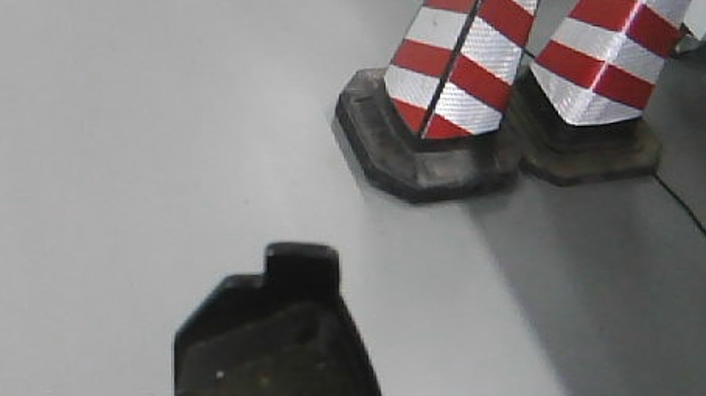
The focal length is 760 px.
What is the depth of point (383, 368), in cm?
135.2
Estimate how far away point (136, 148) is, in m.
1.563
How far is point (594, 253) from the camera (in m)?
1.610
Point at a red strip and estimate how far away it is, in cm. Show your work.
Location: (587, 72)
Edges: (543, 53), (649, 99)
Apparent span = √((649 − 543)² + (99 − 53)²) = 116 px
True span ≈ 24.7 cm
Distance from the camera = focal length × true span ÷ apparent span = 760 × 24.7 ÷ 116 = 161.8 cm
